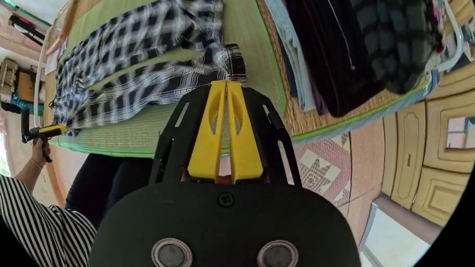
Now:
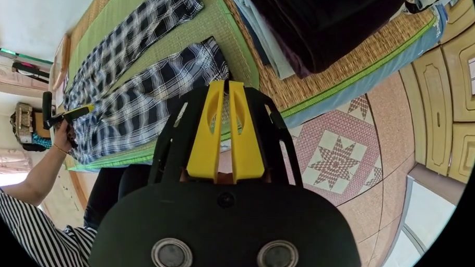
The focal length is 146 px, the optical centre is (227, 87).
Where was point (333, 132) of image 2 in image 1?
[313, 152]
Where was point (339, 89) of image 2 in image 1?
[340, 125]
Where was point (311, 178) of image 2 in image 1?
hidden
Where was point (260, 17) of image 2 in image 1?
[303, 61]
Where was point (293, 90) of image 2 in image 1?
[308, 120]
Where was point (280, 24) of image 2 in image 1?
[318, 73]
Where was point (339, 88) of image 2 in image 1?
[340, 125]
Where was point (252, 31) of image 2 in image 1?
[289, 66]
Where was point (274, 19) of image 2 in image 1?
[315, 68]
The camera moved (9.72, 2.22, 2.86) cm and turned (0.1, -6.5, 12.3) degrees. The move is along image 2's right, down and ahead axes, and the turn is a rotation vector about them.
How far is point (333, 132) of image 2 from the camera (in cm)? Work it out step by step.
Match in image 1: (313, 152)
Lens distortion: too large to triangulate
Depth ≈ 58.4 cm
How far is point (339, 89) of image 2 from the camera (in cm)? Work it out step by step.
Match in image 1: (340, 125)
Lens distortion: too large to triangulate
Depth ≈ 18.7 cm
